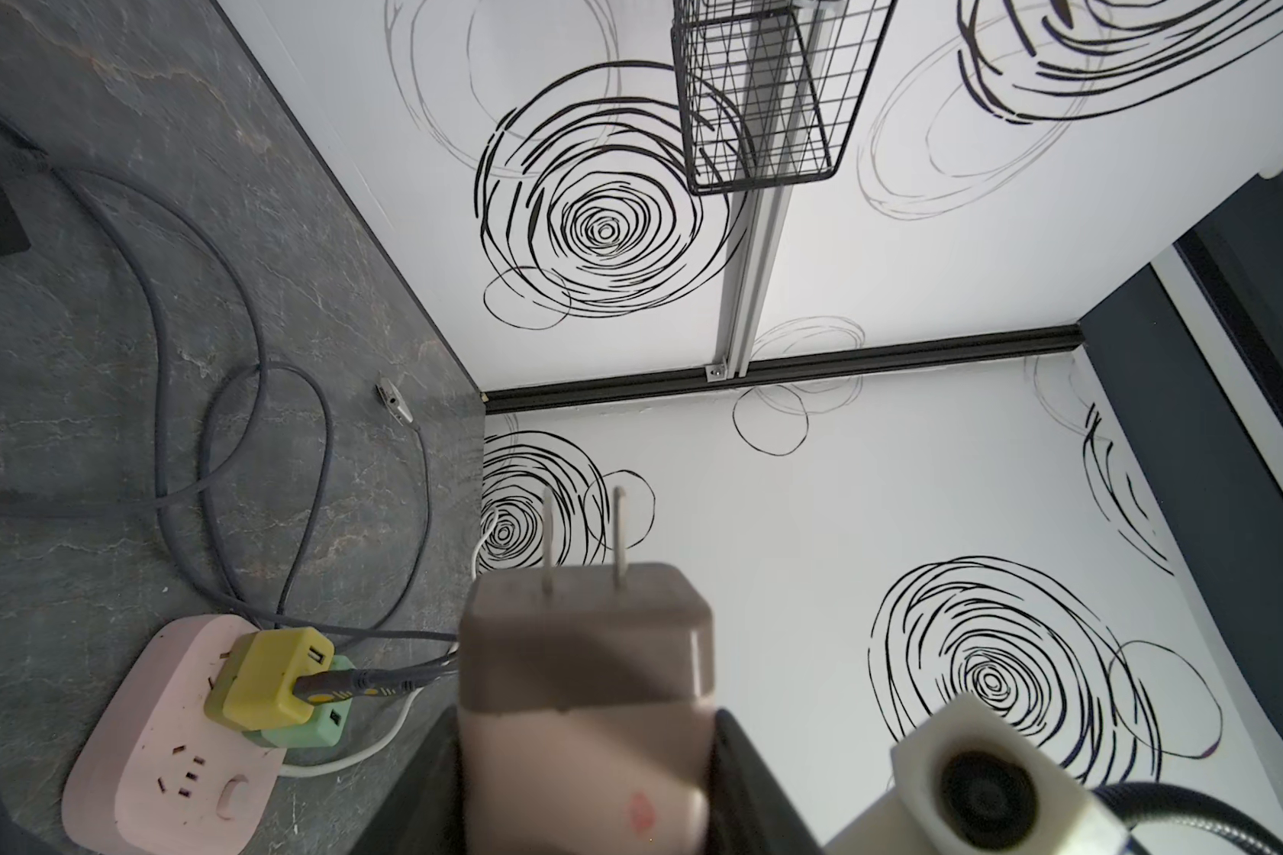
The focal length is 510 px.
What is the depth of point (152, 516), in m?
0.267
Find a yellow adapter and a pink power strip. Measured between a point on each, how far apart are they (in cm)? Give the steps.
Yellow adapter: pixel (250, 701), depth ≈ 24.7 cm
Pink power strip: pixel (169, 784), depth ≈ 23.2 cm
Gap in the image plane ≈ 3.9 cm
Depth gap = 24.7 - 23.2 = 1.5 cm
Total distance = √(gap in the image plane² + depth gap²) = √(3.9² + 1.5²) = 4.2 cm
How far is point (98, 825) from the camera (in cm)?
21.2
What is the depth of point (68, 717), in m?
0.221
